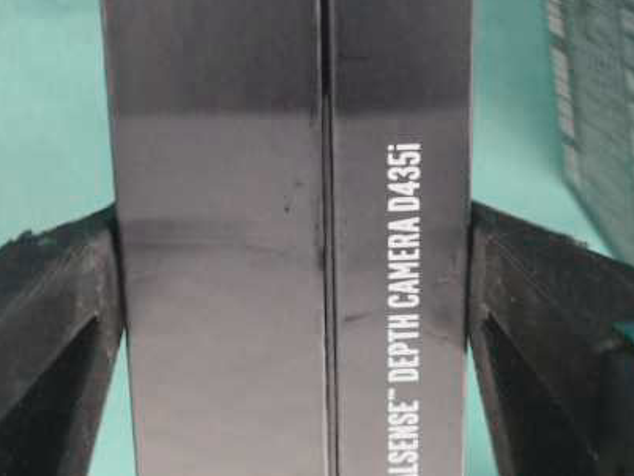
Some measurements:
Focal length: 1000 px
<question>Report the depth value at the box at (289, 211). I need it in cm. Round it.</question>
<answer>15</answer>
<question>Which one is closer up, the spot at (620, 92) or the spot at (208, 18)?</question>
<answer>spot at (208, 18)</answer>
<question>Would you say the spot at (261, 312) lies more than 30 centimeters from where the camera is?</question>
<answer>no</answer>
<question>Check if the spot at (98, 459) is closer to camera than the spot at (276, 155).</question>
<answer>no</answer>
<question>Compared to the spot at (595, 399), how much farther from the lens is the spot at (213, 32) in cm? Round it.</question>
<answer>3</answer>
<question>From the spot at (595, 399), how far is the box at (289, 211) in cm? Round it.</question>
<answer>6</answer>
